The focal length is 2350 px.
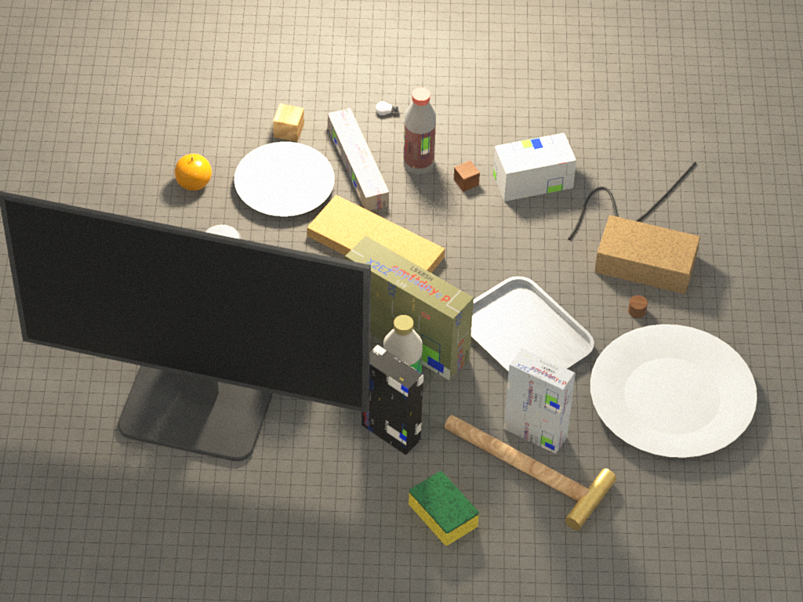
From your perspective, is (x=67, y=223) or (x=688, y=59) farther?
(x=688, y=59)

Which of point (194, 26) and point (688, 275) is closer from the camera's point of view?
point (688, 275)

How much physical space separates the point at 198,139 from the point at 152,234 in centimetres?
70.9

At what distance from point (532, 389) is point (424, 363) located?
0.821ft

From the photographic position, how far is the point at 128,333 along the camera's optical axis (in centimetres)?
362.0

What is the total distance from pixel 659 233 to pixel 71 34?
45.12 inches

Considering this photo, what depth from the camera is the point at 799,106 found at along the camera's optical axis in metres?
4.186

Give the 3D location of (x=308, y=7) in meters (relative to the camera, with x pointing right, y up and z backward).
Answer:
(-0.171, 0.539, -4.321)

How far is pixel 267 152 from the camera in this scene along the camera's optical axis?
4070 millimetres

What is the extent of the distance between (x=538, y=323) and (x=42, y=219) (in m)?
0.866

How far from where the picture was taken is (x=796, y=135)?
4.141 m

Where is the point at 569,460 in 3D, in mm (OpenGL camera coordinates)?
(263, -250, -3687)

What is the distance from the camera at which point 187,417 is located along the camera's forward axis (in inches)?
146.18

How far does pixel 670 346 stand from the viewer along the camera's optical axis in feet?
12.543

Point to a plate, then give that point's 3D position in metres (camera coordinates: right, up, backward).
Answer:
(284, 179), at (-0.201, 0.210, -4.046)

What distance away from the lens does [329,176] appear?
158.79 inches

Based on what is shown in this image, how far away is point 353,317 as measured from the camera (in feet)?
11.339

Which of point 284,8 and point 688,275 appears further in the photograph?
point 284,8
